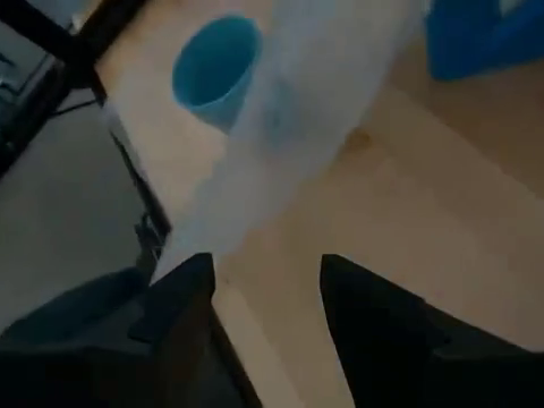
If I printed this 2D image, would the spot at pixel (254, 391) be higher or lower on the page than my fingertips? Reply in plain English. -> The spot at pixel (254, 391) is lower in the 2D image.
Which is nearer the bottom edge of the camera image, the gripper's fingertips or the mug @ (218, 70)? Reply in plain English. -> The gripper's fingertips are closer to the bottom edge than the mug @ (218, 70).
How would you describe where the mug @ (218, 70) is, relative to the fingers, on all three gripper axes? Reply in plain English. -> Head 2.0cm left, 5.3cm up and 27.1cm forward.
